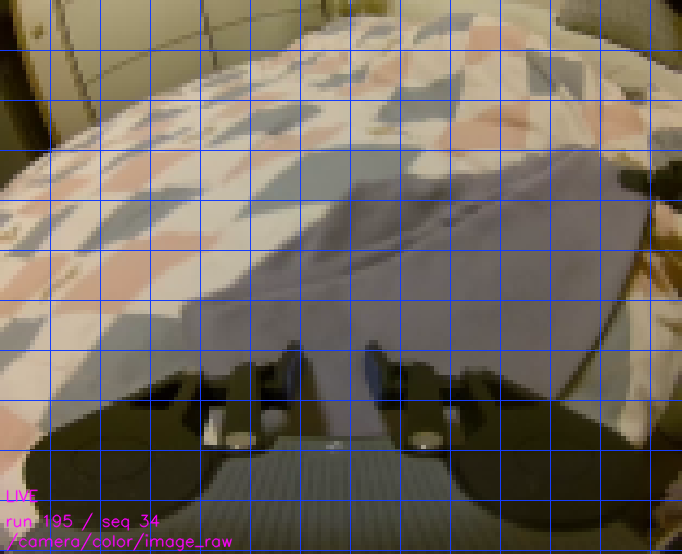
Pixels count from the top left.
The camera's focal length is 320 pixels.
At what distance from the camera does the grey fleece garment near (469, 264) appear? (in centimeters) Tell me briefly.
About 19.8 centimetres from the camera.
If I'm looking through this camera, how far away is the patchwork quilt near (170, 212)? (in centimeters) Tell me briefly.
Somewhere near 34.7 centimetres.
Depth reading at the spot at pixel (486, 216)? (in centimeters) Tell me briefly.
Close to 22.2 centimetres.
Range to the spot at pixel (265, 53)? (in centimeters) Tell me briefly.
The depth is 169.6 centimetres.
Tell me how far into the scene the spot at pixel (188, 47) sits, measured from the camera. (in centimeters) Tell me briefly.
Looks like 143.2 centimetres.
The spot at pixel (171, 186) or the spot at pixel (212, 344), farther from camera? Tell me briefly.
That would be the spot at pixel (171, 186).
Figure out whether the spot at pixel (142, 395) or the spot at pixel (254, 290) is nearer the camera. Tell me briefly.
The spot at pixel (142, 395) is nearer the lens.
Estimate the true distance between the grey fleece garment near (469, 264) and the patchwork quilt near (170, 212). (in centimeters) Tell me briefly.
My estimate is 33.3 centimetres.
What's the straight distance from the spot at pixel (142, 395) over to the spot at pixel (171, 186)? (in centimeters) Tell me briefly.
I'd say 40.4 centimetres.
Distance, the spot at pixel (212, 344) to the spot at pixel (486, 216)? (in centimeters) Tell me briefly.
Best guess: 21.0 centimetres.
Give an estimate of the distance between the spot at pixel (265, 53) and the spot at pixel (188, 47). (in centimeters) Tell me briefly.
The distance is about 52.0 centimetres.
